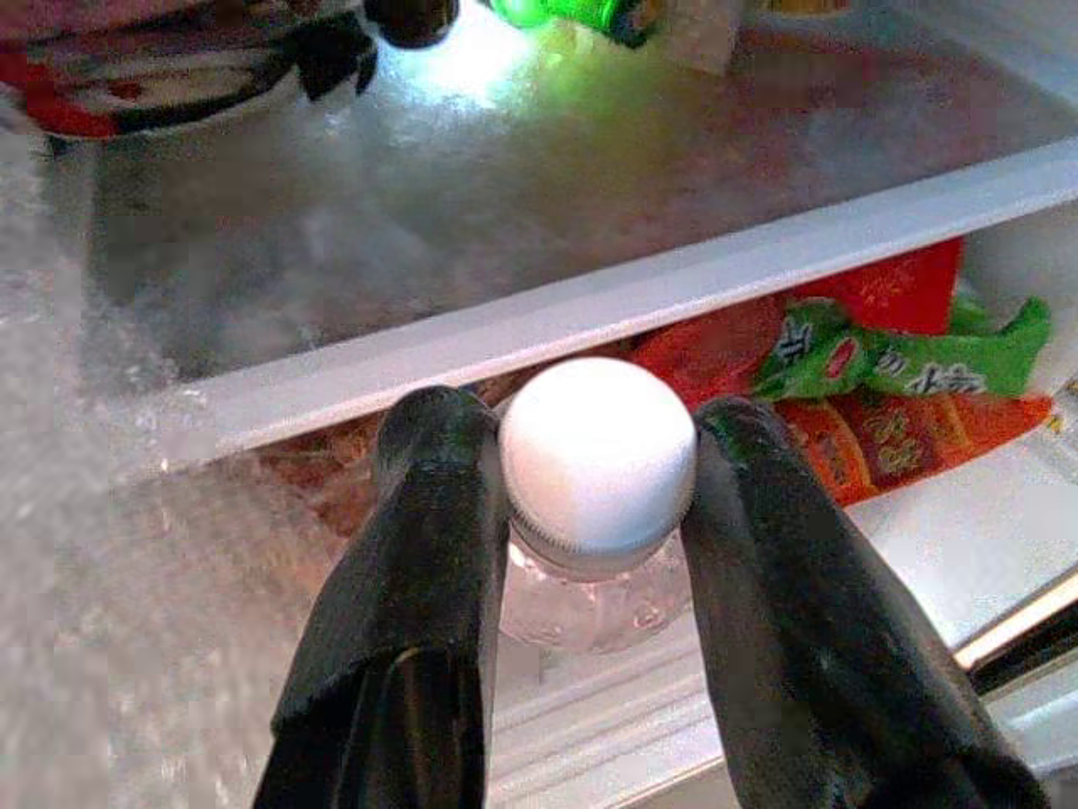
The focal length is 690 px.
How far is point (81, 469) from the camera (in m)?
0.152
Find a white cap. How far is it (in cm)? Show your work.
Pixel: (597, 439)
Edges: (597, 358), (597, 572)
Apparent span = 572 - 358 = 214 px
Actual span ~ 2.8 cm
Distance from the camera = focal length * actual span / apparent span = 690 * 2.8 / 214 = 9.0 cm
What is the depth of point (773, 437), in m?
0.086
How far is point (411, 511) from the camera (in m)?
0.069
